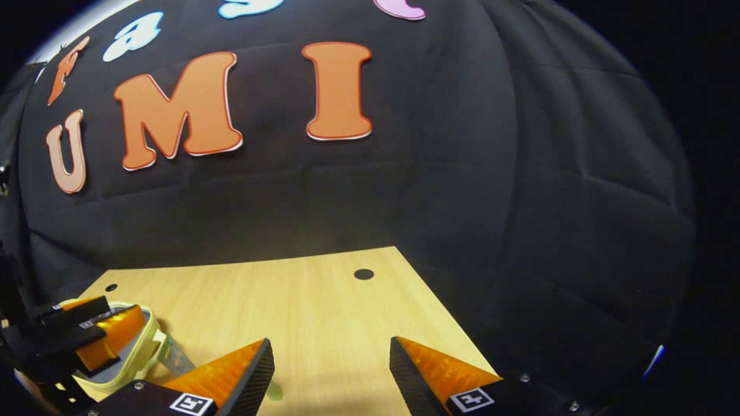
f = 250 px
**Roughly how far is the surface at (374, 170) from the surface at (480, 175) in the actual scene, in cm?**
Roughly 30.9 cm

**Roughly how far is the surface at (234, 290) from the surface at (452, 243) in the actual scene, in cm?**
Roughly 65.7 cm

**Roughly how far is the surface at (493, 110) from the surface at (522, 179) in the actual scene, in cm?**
Roughly 22.7 cm

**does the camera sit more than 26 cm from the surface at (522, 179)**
Yes

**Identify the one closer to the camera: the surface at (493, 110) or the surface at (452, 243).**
The surface at (493, 110)

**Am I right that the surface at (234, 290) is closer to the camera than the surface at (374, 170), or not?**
Yes

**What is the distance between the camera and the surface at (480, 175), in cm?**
Roughly 67.3 cm

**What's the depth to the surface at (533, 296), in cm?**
Roughly 57.2 cm

